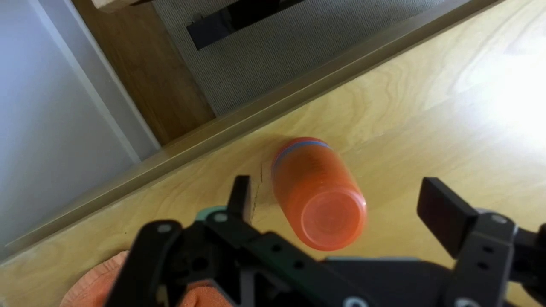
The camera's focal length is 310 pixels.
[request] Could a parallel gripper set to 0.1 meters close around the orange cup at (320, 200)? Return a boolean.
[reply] true
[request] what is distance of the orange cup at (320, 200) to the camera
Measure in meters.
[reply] about 0.23 meters
